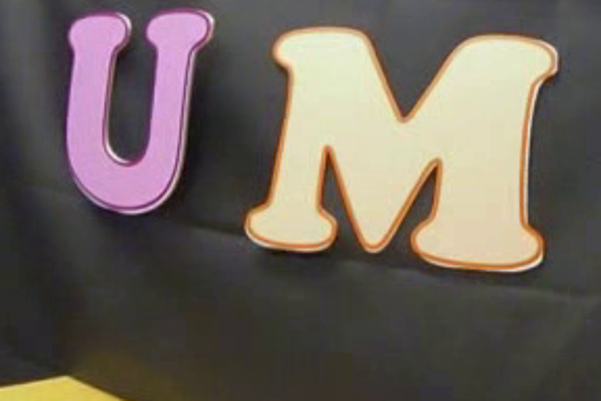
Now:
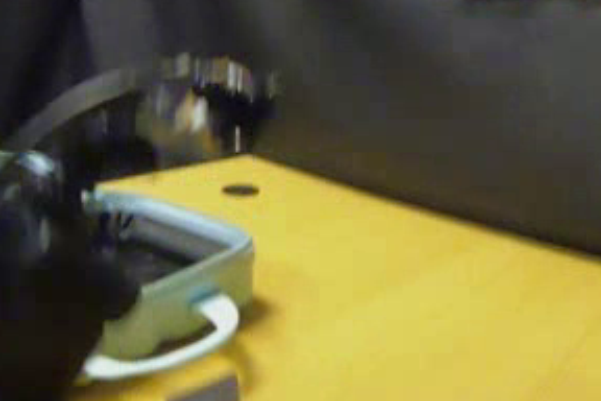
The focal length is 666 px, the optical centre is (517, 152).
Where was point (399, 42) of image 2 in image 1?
[205, 287]
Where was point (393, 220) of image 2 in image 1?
out of view
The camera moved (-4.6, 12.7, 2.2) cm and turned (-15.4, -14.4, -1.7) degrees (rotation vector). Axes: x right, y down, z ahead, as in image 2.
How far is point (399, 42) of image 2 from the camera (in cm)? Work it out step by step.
Match in image 1: (205, 287)
Lens distortion: too large to triangulate
Depth by eye ≈ 85.2 cm
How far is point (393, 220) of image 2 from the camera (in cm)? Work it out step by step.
Match in image 1: out of view, so can't triangulate
Depth by eye ≈ 83.2 cm
